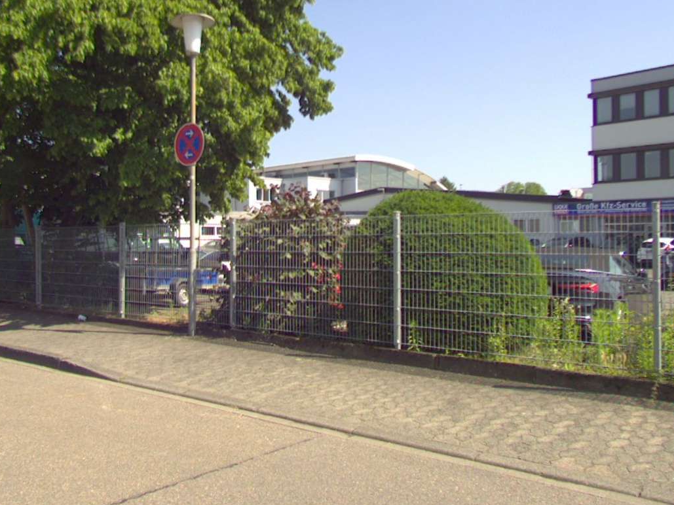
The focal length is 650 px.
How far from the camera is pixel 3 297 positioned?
12081 mm

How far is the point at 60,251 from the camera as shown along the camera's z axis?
44.6 ft

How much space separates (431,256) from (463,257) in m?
0.33

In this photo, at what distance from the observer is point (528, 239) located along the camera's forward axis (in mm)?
7950

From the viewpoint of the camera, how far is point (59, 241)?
530 inches

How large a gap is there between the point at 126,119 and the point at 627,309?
740 cm

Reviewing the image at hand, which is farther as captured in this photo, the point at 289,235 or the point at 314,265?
the point at 314,265

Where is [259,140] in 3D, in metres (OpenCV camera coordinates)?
(-1.28, -1.78, 10.59)

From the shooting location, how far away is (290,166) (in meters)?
9.51

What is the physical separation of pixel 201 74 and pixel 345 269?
358 cm

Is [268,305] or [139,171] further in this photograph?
[139,171]

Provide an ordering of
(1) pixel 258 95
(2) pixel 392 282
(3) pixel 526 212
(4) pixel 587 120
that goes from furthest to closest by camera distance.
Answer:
1. (4) pixel 587 120
2. (1) pixel 258 95
3. (2) pixel 392 282
4. (3) pixel 526 212

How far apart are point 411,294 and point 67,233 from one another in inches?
347

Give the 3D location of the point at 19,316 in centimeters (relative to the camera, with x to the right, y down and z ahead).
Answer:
(-504, 100, 988)

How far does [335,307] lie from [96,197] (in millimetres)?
6058

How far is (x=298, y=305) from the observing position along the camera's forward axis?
8.78m

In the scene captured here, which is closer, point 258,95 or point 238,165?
point 238,165

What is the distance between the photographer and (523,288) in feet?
25.5

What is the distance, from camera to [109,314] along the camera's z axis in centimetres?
975

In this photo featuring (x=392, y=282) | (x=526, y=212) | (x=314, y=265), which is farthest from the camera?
(x=314, y=265)

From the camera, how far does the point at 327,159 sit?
7576 centimetres

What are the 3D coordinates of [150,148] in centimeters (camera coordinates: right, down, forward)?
(-299, -163, 1014)

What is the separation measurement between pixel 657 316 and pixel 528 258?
4.64ft
